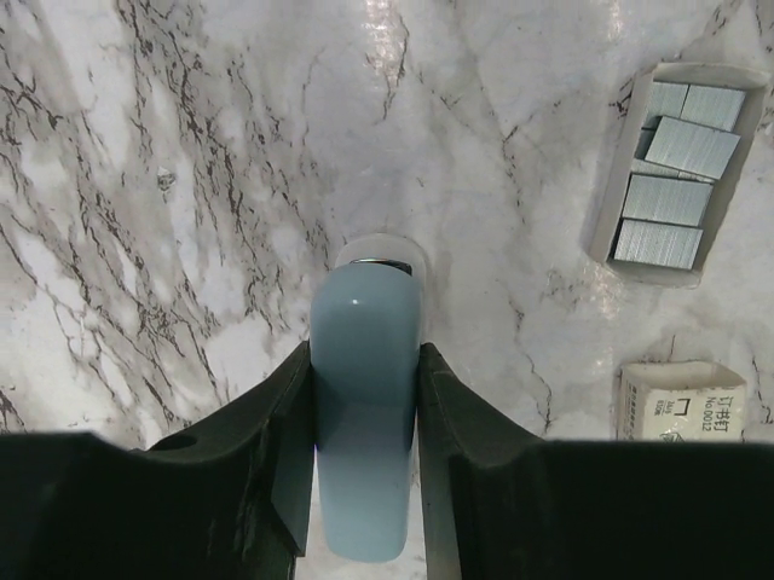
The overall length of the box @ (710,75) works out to 6.3 cm.
